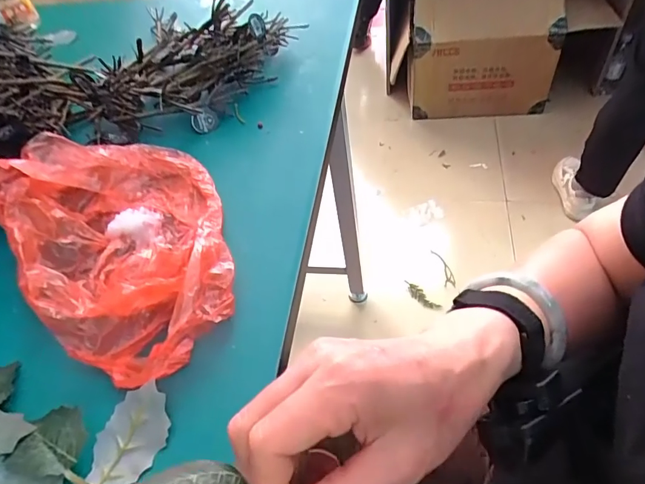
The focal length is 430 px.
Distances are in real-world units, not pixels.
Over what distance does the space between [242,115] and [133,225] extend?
0.17 meters

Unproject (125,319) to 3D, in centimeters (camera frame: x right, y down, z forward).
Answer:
(-13.4, 5.3, 30.2)

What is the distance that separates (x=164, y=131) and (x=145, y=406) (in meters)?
0.29

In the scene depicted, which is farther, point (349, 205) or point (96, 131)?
point (349, 205)

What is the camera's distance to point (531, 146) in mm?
1453

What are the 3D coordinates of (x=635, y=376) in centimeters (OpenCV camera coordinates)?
(16.9, 7.3, 22.5)

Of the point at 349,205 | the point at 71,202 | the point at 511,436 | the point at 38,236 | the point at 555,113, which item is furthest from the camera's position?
the point at 555,113

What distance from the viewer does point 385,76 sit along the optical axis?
1843 mm

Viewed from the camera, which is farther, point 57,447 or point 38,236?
point 38,236

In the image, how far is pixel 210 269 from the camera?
31.7 centimetres

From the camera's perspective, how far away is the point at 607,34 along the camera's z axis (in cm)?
143.1

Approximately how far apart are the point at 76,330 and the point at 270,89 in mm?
322

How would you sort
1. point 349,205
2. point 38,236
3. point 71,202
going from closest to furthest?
point 38,236
point 71,202
point 349,205

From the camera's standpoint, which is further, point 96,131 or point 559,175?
point 559,175

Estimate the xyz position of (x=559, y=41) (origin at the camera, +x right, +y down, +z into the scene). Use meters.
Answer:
(0.768, -0.649, 1.368)

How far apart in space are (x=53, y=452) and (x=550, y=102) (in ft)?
5.71

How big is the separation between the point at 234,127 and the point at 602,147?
39.66 inches

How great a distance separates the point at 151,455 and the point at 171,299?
101 millimetres

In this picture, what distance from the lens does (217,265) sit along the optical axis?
0.32 m

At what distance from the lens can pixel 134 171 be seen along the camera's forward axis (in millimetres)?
408

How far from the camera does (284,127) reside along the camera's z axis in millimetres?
440

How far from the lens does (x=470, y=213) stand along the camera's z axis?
1328mm

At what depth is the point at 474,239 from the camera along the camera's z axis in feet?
4.19
